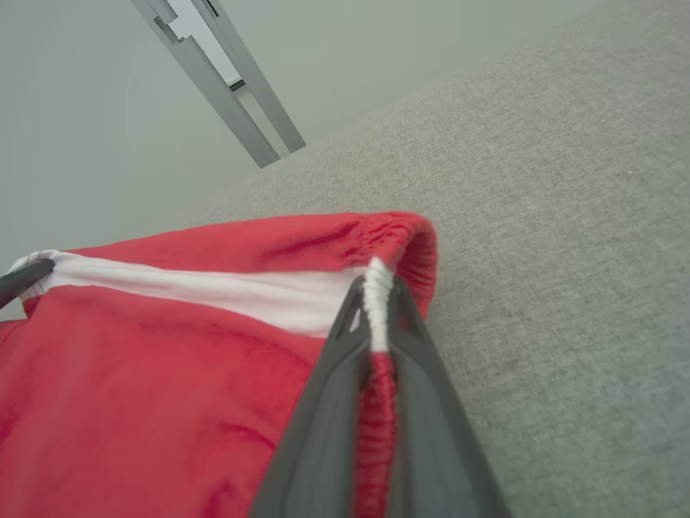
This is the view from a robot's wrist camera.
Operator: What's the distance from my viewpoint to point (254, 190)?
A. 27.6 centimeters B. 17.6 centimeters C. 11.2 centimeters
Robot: A
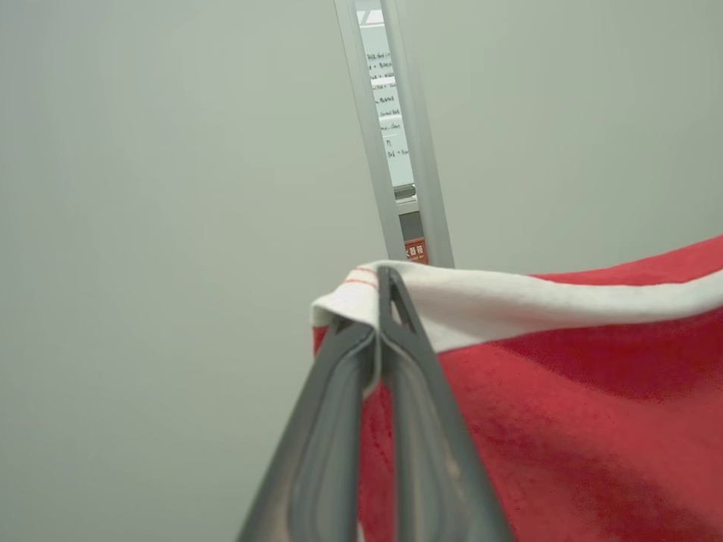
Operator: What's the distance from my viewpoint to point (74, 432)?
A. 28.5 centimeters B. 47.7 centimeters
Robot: B
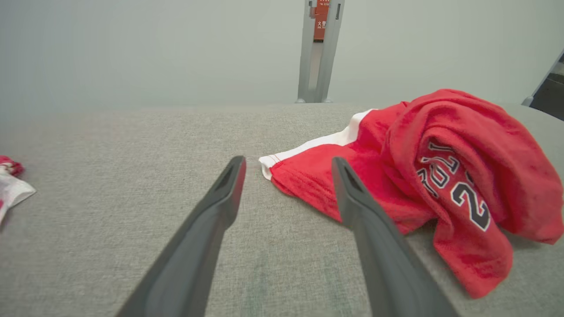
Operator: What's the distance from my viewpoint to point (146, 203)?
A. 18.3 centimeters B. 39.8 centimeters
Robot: A
